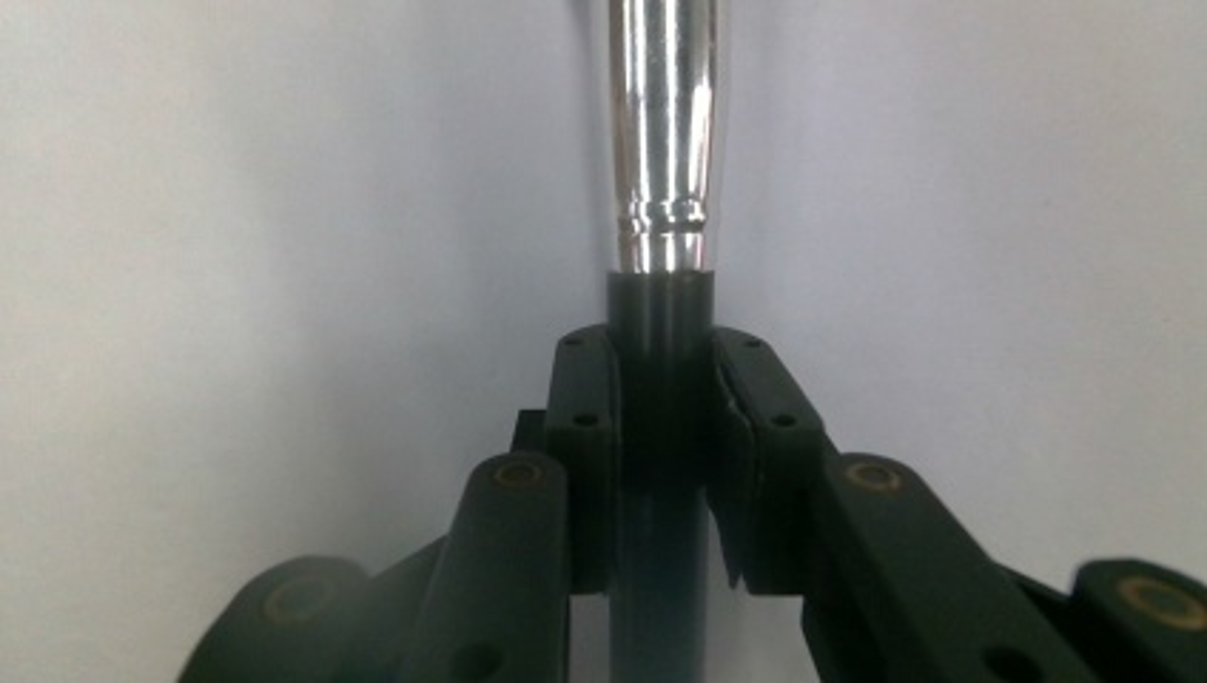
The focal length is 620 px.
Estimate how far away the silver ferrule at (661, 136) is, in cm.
7.7
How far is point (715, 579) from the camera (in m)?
0.108
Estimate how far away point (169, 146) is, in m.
0.113
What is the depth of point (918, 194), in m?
0.111
